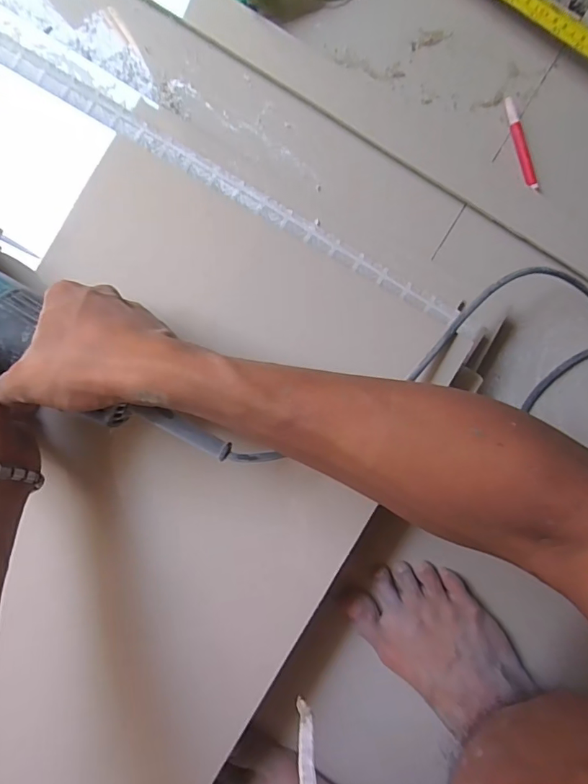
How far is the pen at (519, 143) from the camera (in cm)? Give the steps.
Edge pixels: (507, 97), (533, 190)
Real span across the line of sight: about 9.2 cm
Span in pixels = sqrt((533 - 507)^2 + (190 - 97)^2) = 97 px
Focal length: about 460 px
Depth = focal length * real span / span in pixels = 460 * 9.2 / 97 = 43.6 cm
